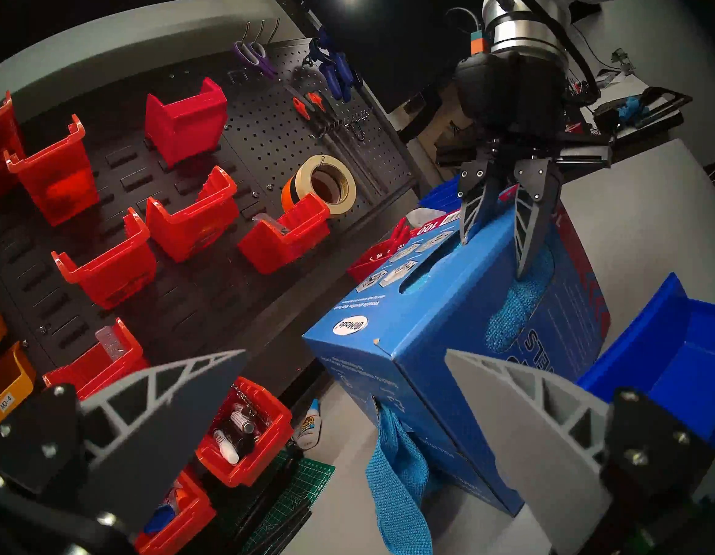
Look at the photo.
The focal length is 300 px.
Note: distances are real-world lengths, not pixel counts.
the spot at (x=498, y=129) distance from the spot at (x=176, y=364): 0.247 meters
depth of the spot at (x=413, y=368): 0.173 meters
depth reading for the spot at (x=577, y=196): 0.613 meters
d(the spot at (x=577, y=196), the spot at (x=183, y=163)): 0.814 meters
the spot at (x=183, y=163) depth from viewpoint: 0.499 meters
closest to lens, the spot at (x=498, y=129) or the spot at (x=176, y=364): the spot at (x=176, y=364)
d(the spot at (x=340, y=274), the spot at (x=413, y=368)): 0.486 meters
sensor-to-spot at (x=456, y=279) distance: 0.203 meters
